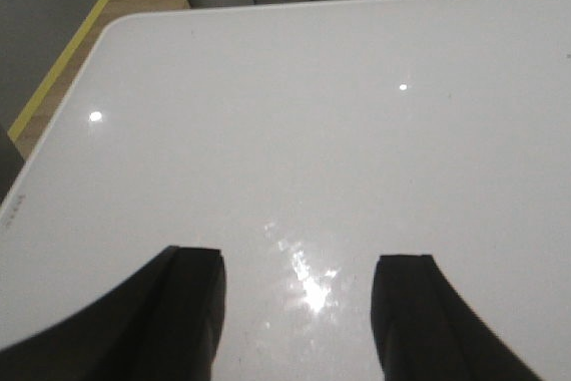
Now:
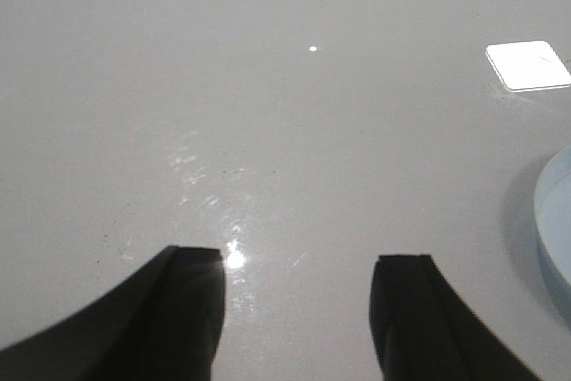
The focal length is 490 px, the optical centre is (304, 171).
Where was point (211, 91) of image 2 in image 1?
[340, 191]
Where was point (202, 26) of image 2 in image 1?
[330, 120]
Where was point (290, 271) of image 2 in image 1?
out of view
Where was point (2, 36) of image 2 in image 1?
[154, 123]
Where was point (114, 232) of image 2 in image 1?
[254, 335]
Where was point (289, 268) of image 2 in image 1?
out of view
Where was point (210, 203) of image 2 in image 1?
[342, 314]
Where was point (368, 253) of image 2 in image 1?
out of view
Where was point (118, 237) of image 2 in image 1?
[257, 341]
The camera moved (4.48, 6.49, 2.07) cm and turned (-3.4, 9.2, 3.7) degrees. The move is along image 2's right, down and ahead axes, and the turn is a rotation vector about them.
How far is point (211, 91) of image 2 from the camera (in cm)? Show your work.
Same point in image 1: (340, 191)
Lens distortion: small
With the camera's turn undone = (340, 191) rotated by (3.4, -9.2, -3.7) degrees = (261, 162)
Disparity in y = 162 − 91 = 71 px
Pixels from centre = 162 − 171 = -9 px
Depth = (focal length × move down − pixels from centre × move ahead) ÷ disparity = (490 × 6.49 − (-9) × 2.07) ÷ 71 = (3180.1 − (-18.63)) ÷ 71 = 3198.73 ÷ 71 = 45.1 cm
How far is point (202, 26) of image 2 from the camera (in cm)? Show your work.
Same point in image 1: (330, 120)
Lens distortion: small
With the camera's turn undone = (330, 120) rotated by (3.4, -9.2, -3.7) degrees = (247, 91)
Disparity in y = 91 − 26 = 65 px
Pixels from centre = 91 − 171 = -80 px
Depth = (focal length × move down − pixels from centre × move ahead) ÷ disparity = (490 × 6.49 − (-80) × 2.07) ÷ 65 = (3180.1 − (-165.6)) ÷ 65 = 3345.7 ÷ 65 = 51.5 cm
